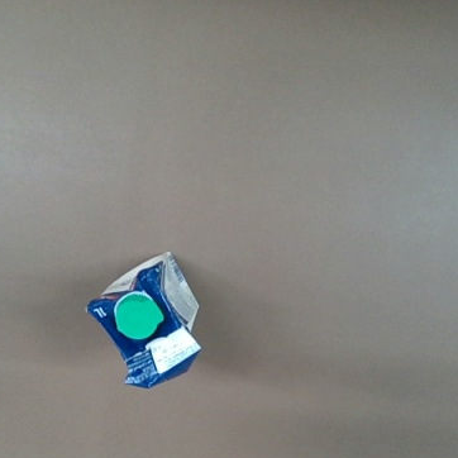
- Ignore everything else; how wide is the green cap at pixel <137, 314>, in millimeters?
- About 34 millimeters across.
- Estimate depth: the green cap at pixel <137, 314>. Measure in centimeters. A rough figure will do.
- It's about 35 centimeters away.
